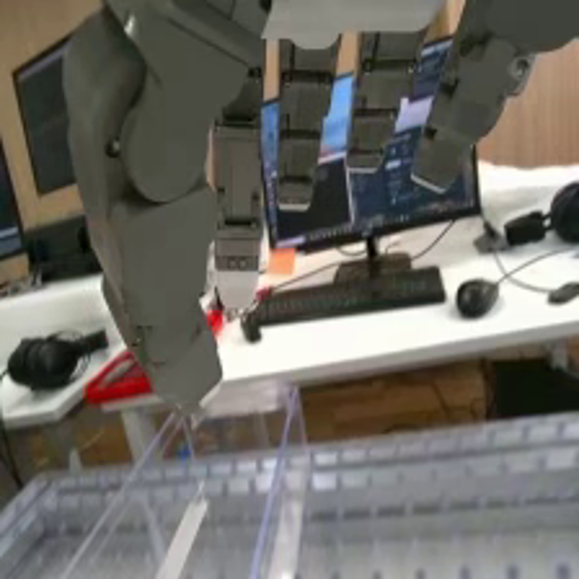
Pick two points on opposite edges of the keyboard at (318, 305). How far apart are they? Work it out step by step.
Physical size ≈ 42.4 cm
Edges: (244, 321), (439, 281)
Size in the image = √((439 − 244)² + (321 − 281)²) = 199 px
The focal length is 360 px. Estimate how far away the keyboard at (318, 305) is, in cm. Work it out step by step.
Distance = focal length × physical size ÷ size in the image = 360 × 42.4 ÷ 199 = 76.7 cm
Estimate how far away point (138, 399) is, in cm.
66.1
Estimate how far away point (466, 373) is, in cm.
181.2
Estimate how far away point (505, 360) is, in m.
0.932
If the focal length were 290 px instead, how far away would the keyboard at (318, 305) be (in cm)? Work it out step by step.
Distance = focal length × physical size ÷ size in the image = 290 × 42.4 ÷ 199 = 61.8 cm
